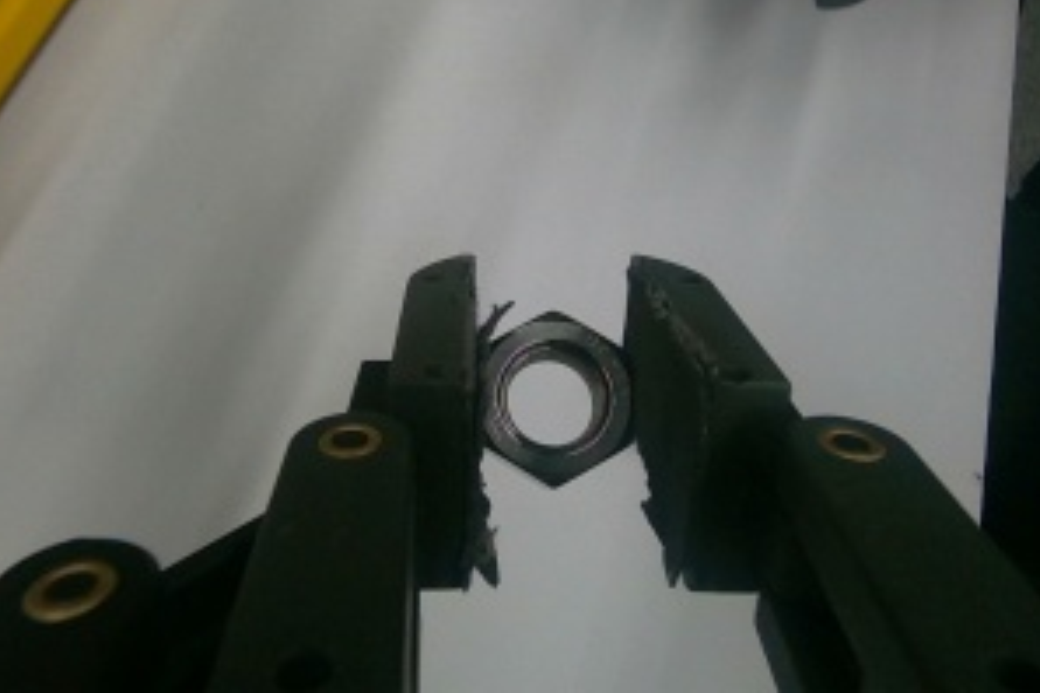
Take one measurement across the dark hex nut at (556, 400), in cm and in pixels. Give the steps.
Real size ≈ 1.9 cm
Edges: (556, 316), (556, 484)
Apparent size = 484 - 316 = 168 px
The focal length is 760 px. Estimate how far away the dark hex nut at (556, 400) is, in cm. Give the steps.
Depth = focal length * real size / apparent size = 760 * 1.9 / 168 = 8.6 cm
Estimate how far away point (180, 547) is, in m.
0.21
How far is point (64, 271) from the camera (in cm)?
23.9
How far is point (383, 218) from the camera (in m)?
0.25
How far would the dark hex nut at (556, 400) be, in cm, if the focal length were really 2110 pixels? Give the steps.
Depth = focal length * real size / apparent size = 2110 * 1.9 / 168 = 23.9 cm
